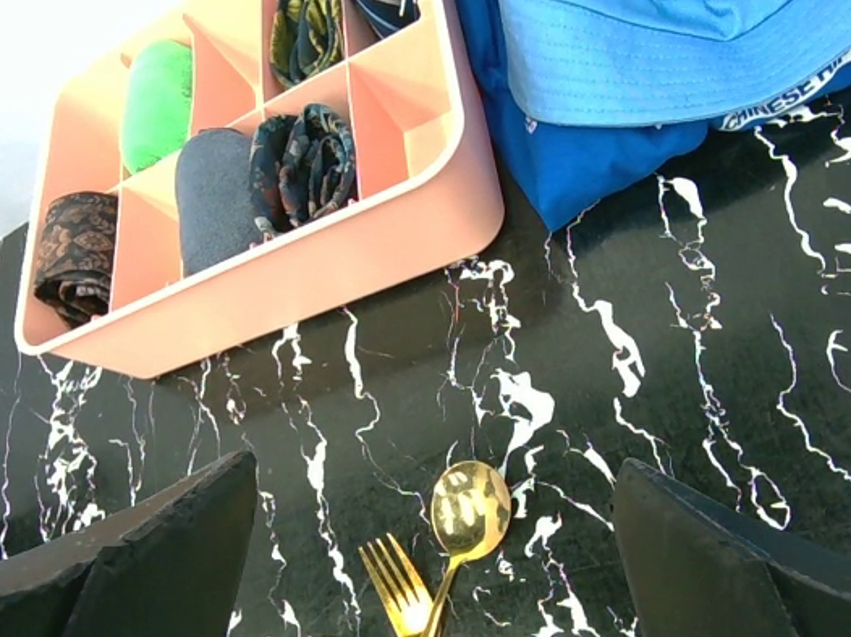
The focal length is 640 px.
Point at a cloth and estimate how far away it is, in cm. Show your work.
Location: (76, 240)
Endpoints: (68, 322), (83, 193)
Size in the image = √((83 - 68)² + (322 - 193)²) = 130 px
Physical size ≈ 8.3 cm
Distance from the camera = focal length × physical size / size in the image = 640 × 8.3 / 130 = 40.9 cm
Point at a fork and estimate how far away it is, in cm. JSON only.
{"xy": [403, 594], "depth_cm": 31.0}
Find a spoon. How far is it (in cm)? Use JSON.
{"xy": [471, 506], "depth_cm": 28.2}
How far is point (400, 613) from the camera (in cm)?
30.8
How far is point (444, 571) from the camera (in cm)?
30.8
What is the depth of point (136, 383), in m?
0.452
